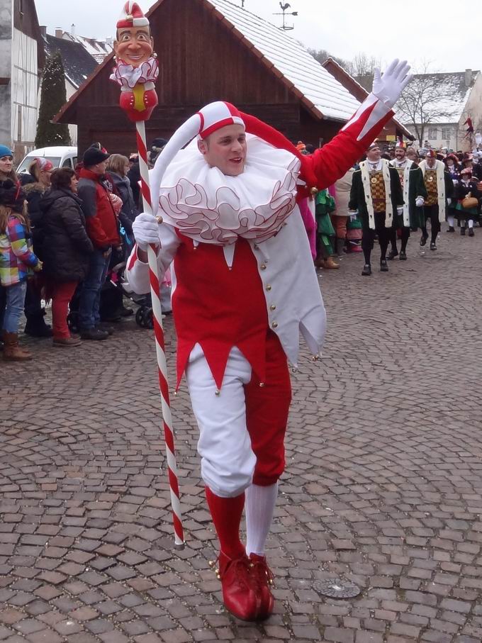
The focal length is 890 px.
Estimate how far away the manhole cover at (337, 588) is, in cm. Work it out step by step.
Opposite edges: (313, 589), (361, 589)
Real size ≈ 20.3 cm
Size in pixels = 361 − 313 = 48 px
Distance from the camera = focal length × real size ÷ size in pixels = 890 × 20.3 ÷ 48 = 376.4 cm
